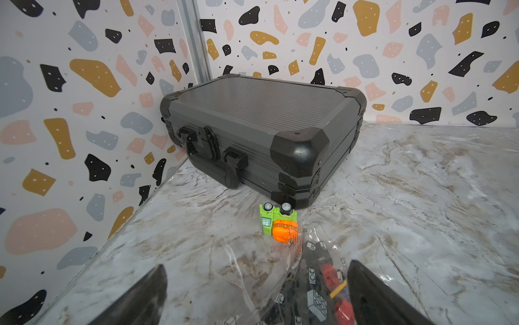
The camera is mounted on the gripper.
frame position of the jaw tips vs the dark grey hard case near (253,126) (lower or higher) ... Lower.
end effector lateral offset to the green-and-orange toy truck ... Right by 27mm.
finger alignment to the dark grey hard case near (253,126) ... Left by 1mm, up by 30mm.
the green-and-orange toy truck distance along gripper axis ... 101mm.
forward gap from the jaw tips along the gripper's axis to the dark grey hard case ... 169mm.
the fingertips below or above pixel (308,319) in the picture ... Above.
